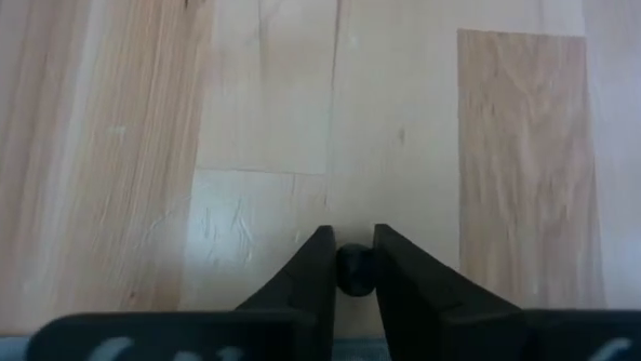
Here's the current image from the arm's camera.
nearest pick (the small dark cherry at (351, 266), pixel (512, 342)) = pixel (512, 342)
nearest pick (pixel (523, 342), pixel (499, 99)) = pixel (523, 342)
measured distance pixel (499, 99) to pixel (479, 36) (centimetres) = 2.3
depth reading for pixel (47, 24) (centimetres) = 11.6
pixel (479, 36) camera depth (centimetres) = 11.8
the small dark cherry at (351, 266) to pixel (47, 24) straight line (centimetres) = 12.7
